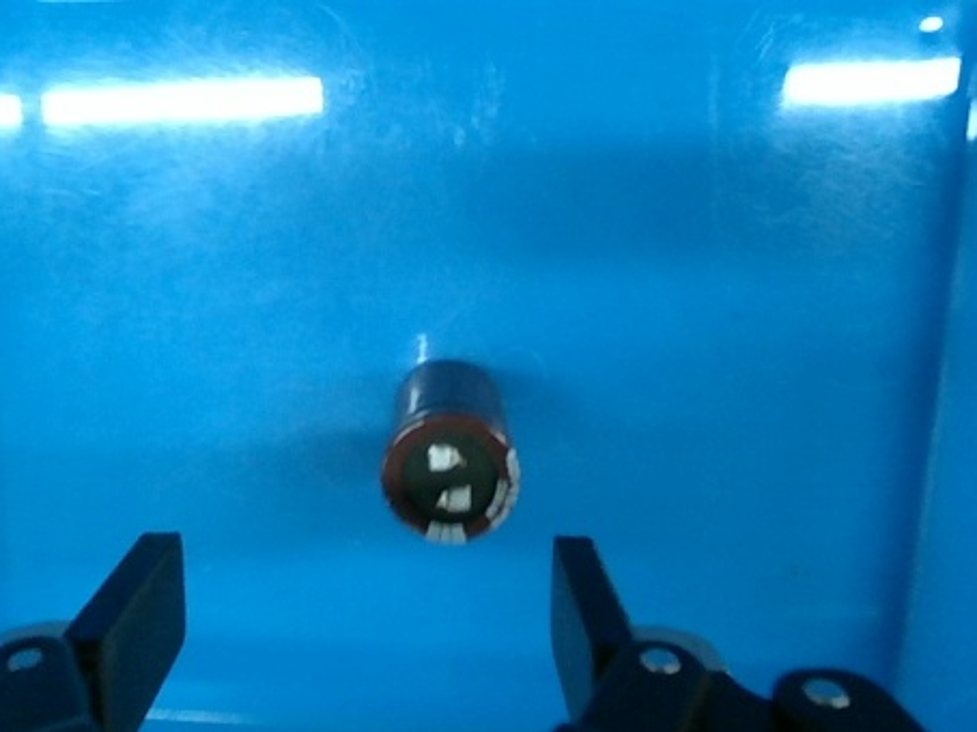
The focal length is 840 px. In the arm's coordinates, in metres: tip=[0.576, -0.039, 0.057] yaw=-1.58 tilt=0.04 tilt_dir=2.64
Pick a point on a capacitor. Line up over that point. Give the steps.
Capacitor: pixel (448, 457)
Going straight down, the gripper lands at: (384, 482)
Error right in the picture ≈ 0.017 m
Error up in the picture ≈ 0.023 m
Picture right, in the arm's axes = (cos(yaw), sin(yaw)) = (cos(-1.58), sin(-1.58)) = (-0.009, -1.000)
Picture up, in the arm's axes = (-sin(yaw), cos(yaw)) = (1.000, -0.009)
Move = error right × picture right + error up × picture up = 0.017 × (-0.009, -1.000) + 0.023 × (1.000, -0.009) = (0.023, -0.017) m
Target = tip + move = (0.576, -0.039) + (0.023, -0.017) = (0.599, -0.056) m
Distance to move = √(0.023² + (-0.017)²) = 0.029 m
Lined up before the move (within 0.02 m)? 0.029 ≥ 0.02, so no
